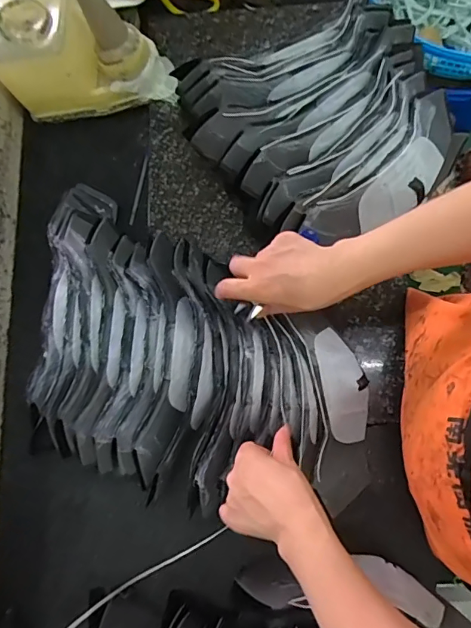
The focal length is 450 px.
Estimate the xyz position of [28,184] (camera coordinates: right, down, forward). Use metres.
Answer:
(-0.295, -0.184, 0.675)

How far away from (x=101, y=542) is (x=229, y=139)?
512 millimetres

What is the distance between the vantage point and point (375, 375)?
1.826 feet

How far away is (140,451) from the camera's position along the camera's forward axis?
0.515 m

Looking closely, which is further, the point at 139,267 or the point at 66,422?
the point at 139,267

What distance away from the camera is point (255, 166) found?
0.522 m

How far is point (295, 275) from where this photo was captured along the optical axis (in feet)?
1.424

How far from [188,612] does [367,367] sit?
1.162ft

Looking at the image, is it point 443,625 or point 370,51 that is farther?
point 370,51

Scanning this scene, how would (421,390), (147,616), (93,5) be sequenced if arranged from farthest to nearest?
(93,5) → (147,616) → (421,390)

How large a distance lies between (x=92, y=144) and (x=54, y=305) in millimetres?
266

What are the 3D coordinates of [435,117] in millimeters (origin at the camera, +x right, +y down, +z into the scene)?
(258, -251, 562)

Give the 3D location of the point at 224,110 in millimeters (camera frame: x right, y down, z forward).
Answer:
(-11, -238, 535)

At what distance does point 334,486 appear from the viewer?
0.519 m

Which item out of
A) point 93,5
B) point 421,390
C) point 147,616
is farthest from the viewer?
point 93,5

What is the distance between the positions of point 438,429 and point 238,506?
201mm

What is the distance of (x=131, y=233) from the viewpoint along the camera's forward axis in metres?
0.667

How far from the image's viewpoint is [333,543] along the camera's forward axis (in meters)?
0.362

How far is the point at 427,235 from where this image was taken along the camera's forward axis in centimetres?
37.8

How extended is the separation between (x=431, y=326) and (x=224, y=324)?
0.233 metres

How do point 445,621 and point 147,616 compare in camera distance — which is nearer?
point 445,621

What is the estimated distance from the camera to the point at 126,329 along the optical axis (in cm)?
53.1

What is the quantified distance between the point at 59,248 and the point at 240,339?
0.256 m
